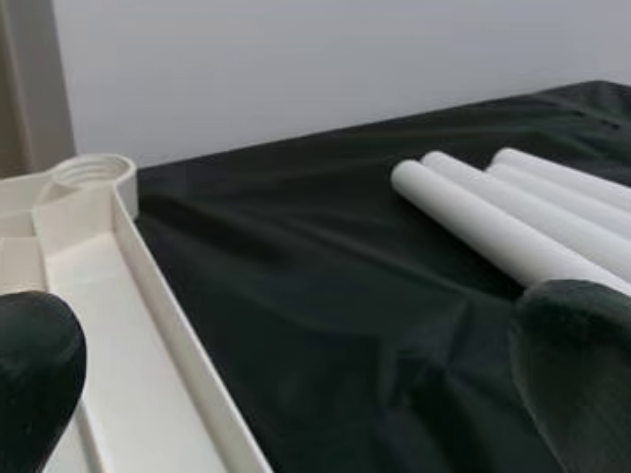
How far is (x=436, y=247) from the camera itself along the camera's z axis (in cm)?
44.5

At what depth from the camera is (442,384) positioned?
1.118 ft

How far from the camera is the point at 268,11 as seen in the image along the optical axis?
58.6 cm

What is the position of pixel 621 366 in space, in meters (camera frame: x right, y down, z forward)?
(0.033, 0.014, 0.080)

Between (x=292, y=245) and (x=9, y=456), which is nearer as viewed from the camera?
(x=9, y=456)

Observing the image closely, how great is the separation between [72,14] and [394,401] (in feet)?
1.179

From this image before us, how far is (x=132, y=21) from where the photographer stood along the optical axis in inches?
20.86

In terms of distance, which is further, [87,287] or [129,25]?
[129,25]

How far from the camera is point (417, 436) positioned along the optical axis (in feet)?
1.020

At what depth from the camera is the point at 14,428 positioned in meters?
0.073

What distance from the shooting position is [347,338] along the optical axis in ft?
1.205

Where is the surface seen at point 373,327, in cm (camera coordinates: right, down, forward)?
(3.0, 4.8, 37.6)

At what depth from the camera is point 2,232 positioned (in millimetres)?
386

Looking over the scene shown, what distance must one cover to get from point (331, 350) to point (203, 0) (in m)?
0.322

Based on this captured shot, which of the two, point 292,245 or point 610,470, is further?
point 292,245

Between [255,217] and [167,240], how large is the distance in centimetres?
6.2

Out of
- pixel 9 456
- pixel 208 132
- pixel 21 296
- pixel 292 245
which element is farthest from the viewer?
pixel 208 132

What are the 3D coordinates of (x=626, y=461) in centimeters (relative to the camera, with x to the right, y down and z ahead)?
(3.3, 2.4, 7.9)

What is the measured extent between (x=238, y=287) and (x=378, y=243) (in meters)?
0.097

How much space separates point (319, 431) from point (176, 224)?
0.640ft

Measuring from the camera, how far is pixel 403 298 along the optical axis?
0.399 metres

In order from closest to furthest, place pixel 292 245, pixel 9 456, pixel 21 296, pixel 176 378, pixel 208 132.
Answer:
pixel 9 456, pixel 21 296, pixel 176 378, pixel 292 245, pixel 208 132
